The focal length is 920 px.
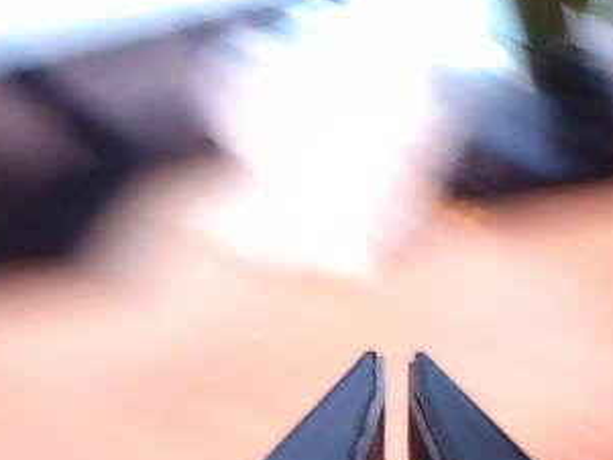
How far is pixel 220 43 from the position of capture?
466mm

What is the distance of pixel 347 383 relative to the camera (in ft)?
0.391

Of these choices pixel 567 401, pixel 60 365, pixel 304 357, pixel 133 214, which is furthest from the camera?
pixel 133 214

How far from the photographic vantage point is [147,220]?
589mm

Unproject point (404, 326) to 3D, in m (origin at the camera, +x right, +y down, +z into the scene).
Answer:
(0.043, 0.043, 0.409)

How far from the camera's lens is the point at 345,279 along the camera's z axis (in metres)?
0.457

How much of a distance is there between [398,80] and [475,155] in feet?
0.210

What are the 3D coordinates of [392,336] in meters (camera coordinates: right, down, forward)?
(0.037, 0.047, 0.405)

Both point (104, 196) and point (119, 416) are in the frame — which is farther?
point (104, 196)

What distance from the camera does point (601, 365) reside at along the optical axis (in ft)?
1.126

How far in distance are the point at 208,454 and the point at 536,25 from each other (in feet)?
0.861

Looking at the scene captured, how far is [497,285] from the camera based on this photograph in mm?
409

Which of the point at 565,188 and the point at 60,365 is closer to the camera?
the point at 565,188

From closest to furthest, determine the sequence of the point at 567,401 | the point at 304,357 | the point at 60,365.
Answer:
1. the point at 567,401
2. the point at 304,357
3. the point at 60,365

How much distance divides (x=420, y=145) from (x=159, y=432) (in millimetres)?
186

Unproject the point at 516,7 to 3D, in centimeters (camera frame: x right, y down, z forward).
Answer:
(10.7, -11.4, 46.3)

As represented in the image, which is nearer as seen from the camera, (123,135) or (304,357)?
(304,357)

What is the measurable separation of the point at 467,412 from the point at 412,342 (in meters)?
0.290

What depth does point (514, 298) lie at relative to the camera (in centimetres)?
39.8

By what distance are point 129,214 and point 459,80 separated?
0.233m

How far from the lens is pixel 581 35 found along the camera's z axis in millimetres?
455

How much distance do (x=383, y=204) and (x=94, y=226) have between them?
229 millimetres

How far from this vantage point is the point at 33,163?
68.9 cm
